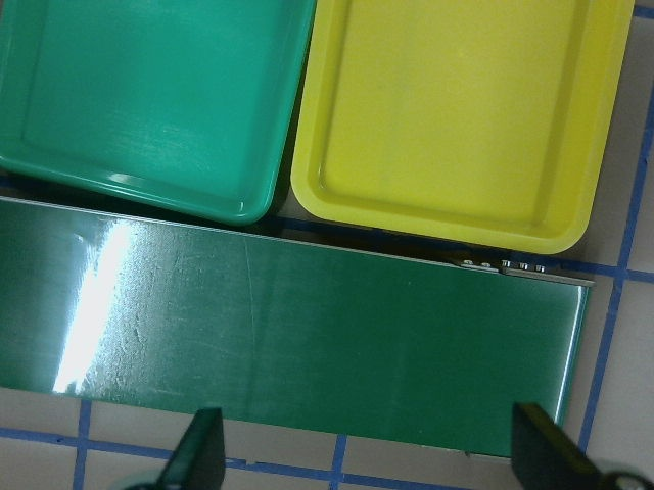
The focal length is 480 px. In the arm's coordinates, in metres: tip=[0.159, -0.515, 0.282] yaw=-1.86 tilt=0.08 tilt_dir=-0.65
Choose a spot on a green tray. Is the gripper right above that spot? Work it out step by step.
Green tray: pixel (155, 102)
Where the gripper would land: (337, 308)
Error right in the picture ≈ -0.156 m
Error up in the picture ≈ 0.180 m
Picture right, in the arm's axes = (cos(yaw), sin(yaw)) = (cos(-1.86), sin(-1.86)) = (-0.285, -0.958)
Picture up, in the arm's axes = (-sin(yaw), cos(yaw)) = (0.958, -0.285)
Move = error right × picture right + error up × picture up = -0.156 × (-0.285, -0.958) + 0.180 × (0.958, -0.285) = (0.217, 0.098) m
Goal = tip + move = (0.159, -0.515) + (0.217, 0.098) = (0.376, -0.417) m
Distance to move = √(0.217² + 0.098²) = 0.238 m
Lined up (within 0.02 m)? 0.238 ≥ 0.02, so no
